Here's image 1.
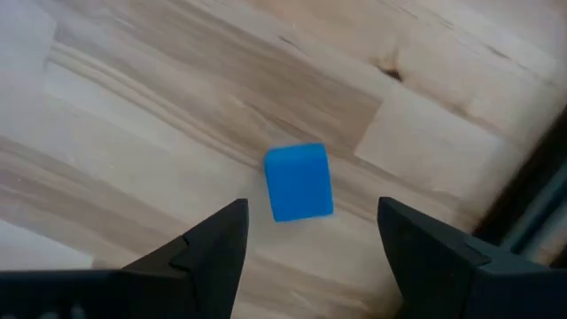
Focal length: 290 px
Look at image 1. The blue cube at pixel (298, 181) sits 2.8 cm from the gripper's fingertips.
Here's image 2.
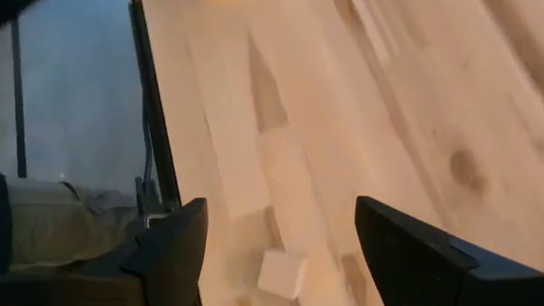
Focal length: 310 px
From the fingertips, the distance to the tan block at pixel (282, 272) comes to 17.9 cm.
